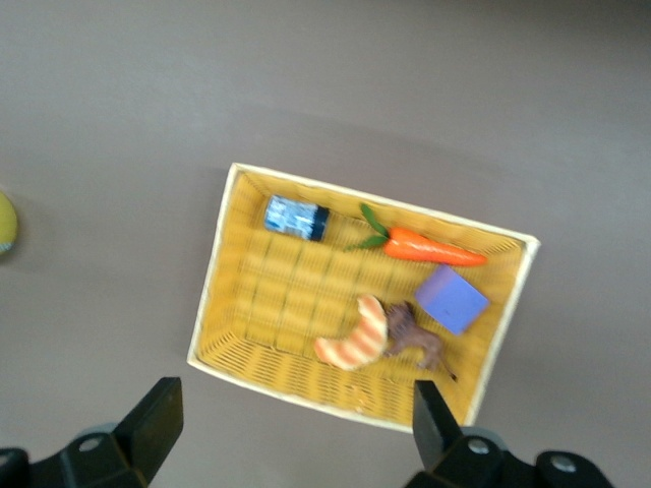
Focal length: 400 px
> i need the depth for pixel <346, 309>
Approx. 0.566 meters.
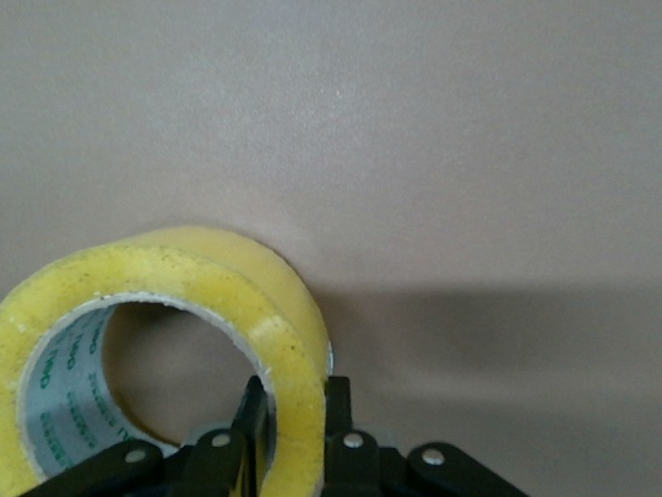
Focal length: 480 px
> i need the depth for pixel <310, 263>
Approx. 0.196 meters.
